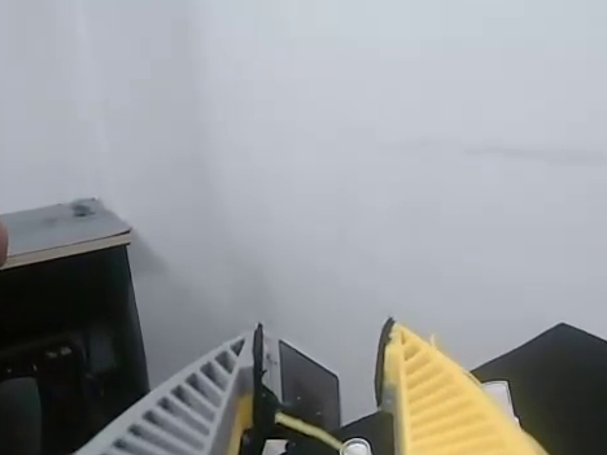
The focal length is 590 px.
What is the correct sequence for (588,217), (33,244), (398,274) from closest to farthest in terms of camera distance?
(588,217)
(398,274)
(33,244)

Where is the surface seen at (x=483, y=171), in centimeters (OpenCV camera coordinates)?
(25.9, -8.0, 84.5)

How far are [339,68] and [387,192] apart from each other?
238 mm

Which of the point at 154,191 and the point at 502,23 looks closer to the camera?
the point at 502,23

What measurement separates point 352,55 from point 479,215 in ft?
1.186

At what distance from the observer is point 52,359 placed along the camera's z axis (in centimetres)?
137.9

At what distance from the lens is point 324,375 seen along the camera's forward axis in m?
1.333

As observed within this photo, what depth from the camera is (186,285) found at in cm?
165.6

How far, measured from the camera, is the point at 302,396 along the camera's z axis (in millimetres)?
1431

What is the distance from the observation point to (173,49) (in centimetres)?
154.8

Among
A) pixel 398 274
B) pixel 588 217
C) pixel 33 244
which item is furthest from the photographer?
pixel 33 244

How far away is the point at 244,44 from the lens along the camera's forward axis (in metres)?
1.280

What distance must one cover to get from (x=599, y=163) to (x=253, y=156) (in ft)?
2.641

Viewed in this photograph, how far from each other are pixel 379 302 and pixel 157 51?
36.39 inches

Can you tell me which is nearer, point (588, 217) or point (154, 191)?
point (588, 217)

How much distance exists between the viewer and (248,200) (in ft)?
4.655

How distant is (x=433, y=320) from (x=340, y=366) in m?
0.328

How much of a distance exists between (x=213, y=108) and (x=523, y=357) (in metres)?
0.975

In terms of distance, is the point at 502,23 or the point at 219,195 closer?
the point at 502,23

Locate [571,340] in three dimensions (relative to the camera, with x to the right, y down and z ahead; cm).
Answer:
(35.2, 14.8, 76.6)

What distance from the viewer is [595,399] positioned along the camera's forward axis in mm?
674

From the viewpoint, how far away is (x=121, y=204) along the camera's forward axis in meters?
1.647

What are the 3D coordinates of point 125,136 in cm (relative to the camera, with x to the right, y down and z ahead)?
(-47.7, -24.3, 160.0)
